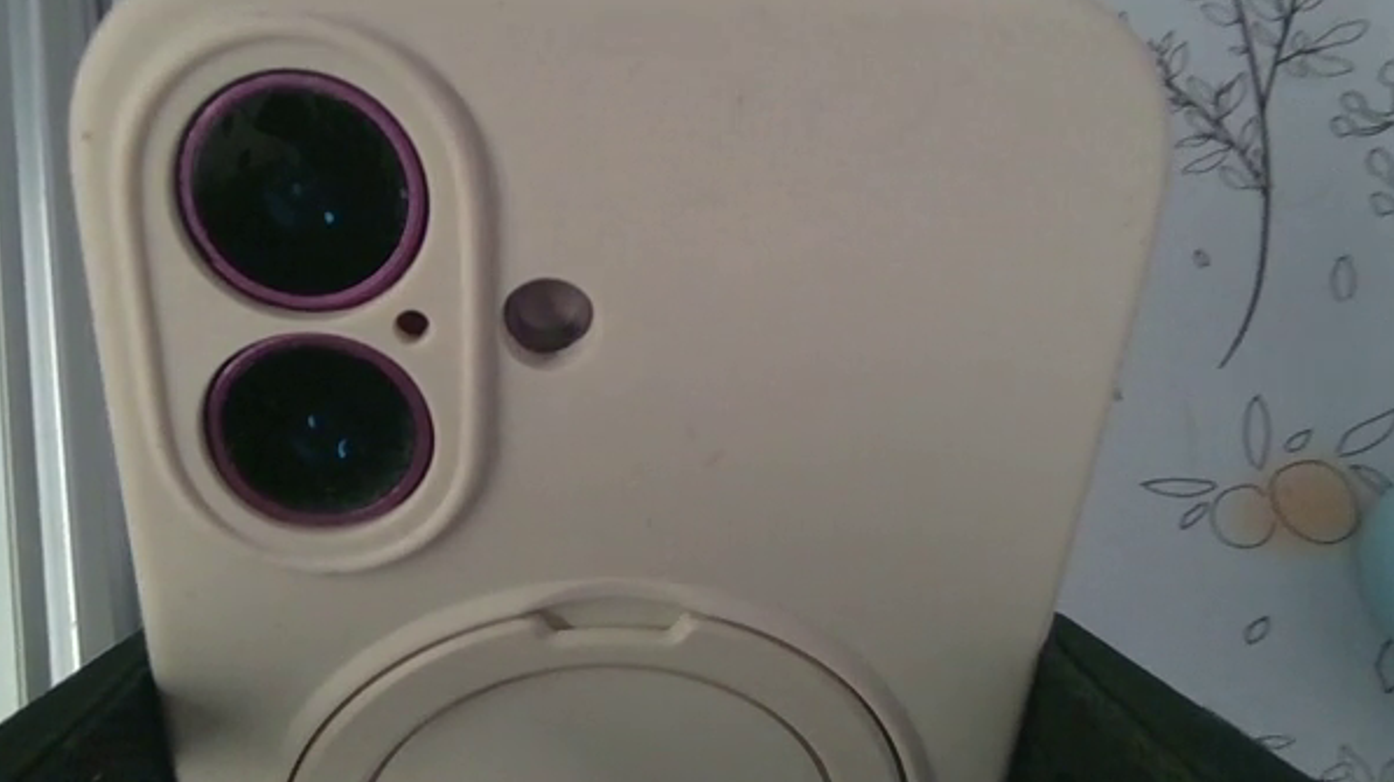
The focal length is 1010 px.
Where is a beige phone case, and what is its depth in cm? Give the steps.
Position in the image: (764, 346)
Opposite edges: (110, 412), (1105, 412)
Size in pixels = 1105 − 110 = 995 px
Actual size ≈ 7.2 cm
Depth = focal length × actual size ÷ size in pixels = 1010 × 7.2 ÷ 995 = 7.3 cm
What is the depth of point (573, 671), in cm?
8.1
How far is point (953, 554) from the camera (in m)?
0.078
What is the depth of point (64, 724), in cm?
7.3
